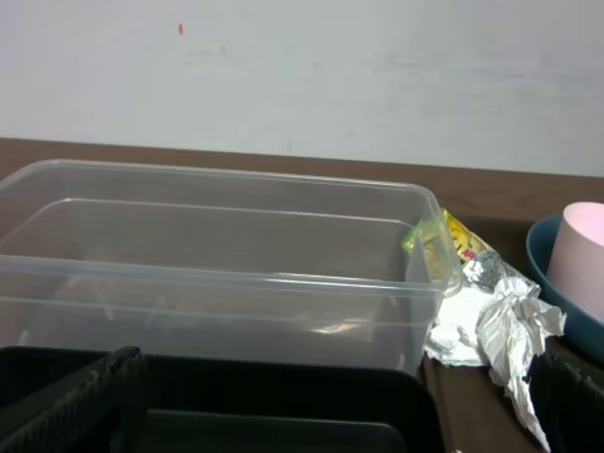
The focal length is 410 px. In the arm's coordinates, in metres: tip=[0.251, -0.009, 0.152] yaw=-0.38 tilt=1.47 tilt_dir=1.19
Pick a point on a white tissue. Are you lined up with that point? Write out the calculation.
White tissue: at (492, 329)
Going straight down, the gripper lands: below the picture
Error right in the picture ≈ 0.114 m
Error up in the picture ≈ 0.139 m
Picture right, in the arm's axes = (cos(yaw), sin(yaw)) = (cos(-0.38), sin(-0.38)) = (0.929, -0.371)
Picture up, in the arm's axes = (-sin(yaw), cos(yaw)) = (0.371, 0.929)
Move = error right × picture right + error up × picture up = 0.114 × (0.929, -0.371) + 0.139 × (0.371, 0.929) = (0.157, 0.087) m
New position = tip + move = (0.251, -0.009) + (0.157, 0.087) = (0.408, 0.078) m
Distance to move = √(0.157² + 0.087²) = 0.179 m
Lined up (within 0.02 m)? 0.179 ≥ 0.02, so no
